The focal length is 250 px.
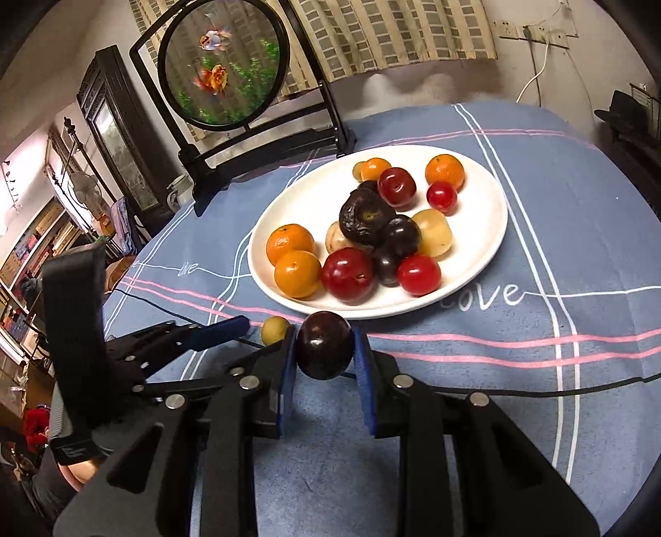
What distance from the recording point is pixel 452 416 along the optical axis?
66mm

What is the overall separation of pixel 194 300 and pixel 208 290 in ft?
0.08

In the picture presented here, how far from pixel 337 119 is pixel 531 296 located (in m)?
0.38

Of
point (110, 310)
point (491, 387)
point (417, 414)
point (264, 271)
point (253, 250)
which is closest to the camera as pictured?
point (417, 414)

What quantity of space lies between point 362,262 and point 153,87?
0.58 meters

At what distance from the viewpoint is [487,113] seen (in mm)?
324

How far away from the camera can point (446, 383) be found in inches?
5.05

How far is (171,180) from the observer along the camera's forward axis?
132.1 centimetres

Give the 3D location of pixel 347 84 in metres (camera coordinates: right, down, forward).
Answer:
(0.080, -0.743, 0.818)

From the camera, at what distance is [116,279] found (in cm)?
137.3

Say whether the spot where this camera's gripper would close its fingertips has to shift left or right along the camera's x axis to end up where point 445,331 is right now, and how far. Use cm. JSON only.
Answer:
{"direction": "right", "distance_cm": 7.4}

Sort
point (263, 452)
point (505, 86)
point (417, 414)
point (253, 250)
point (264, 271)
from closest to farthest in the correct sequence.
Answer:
1. point (417, 414)
2. point (263, 452)
3. point (264, 271)
4. point (253, 250)
5. point (505, 86)

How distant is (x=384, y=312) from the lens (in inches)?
5.68

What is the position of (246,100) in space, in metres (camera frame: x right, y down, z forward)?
(-0.147, -0.307, 0.369)

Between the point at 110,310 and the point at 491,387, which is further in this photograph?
the point at 110,310

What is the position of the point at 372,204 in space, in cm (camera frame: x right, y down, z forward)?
(3.5, -5.1, 19.2)

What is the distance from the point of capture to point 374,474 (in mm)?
108

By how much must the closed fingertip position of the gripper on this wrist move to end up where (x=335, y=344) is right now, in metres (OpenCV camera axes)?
(0.002, -0.004, -0.022)

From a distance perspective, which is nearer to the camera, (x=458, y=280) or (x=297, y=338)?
(x=297, y=338)

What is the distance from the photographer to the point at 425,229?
0.18m

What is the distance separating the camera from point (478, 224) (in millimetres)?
191

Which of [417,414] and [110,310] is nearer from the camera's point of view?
[417,414]

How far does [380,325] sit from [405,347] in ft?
0.09

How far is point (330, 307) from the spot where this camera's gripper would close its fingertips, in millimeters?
59

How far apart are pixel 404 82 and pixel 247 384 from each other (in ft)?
3.50

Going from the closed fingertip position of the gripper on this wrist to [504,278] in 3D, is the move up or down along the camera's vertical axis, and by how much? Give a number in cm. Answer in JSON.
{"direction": "up", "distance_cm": 3.0}

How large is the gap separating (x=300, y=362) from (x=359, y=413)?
0.204 ft
